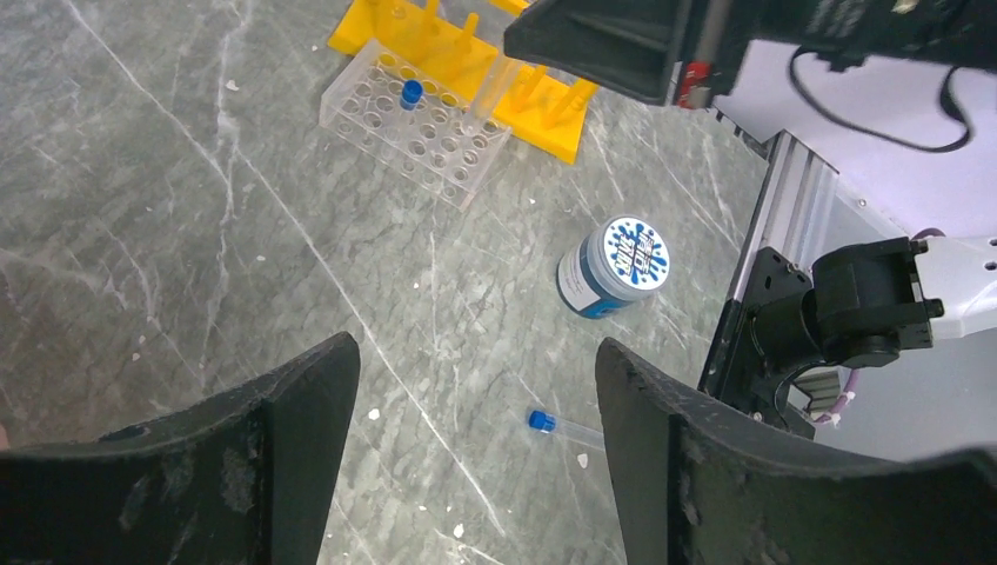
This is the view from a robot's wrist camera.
Query: where is the blue-lidded jar relative to the camera? answer as x, y, z in centimeters, using x right, y up, z forward.
Result: (8.2, 1.5, 36.5)
Query: from the fingertips to the loose vial, what's the x, y, z offset in centimeters? axes are x right, y up, z forward.
Result: (5.5, -8.9, 23.4)
